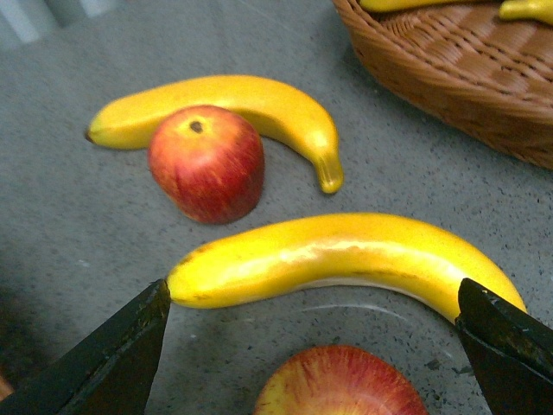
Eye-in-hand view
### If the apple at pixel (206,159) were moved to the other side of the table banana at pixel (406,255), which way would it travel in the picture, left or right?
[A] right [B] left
[A] right

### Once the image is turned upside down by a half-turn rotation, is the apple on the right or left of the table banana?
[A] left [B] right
[B] right

